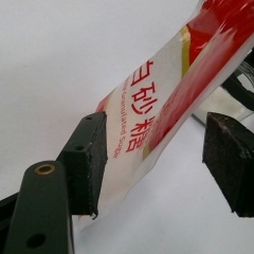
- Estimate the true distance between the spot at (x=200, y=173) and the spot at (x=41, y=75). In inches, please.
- 8.7 inches.
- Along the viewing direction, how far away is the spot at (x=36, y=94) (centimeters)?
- 24.1 centimeters.
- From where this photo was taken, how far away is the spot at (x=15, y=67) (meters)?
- 0.245 meters.
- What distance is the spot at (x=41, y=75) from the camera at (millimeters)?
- 254 millimeters.
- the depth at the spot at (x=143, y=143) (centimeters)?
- 13.0 centimeters.
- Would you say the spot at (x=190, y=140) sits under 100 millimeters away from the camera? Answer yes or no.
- No.
